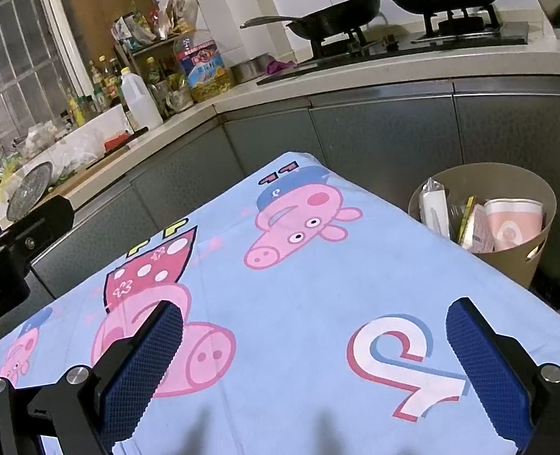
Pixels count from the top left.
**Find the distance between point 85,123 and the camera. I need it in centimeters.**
123.1 cm

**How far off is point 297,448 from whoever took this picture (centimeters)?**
22.4 cm

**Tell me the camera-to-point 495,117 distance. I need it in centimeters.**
51.1 cm

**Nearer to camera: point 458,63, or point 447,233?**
point 447,233

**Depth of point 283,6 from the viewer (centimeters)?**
122.4 cm

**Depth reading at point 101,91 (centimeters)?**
126.7 cm

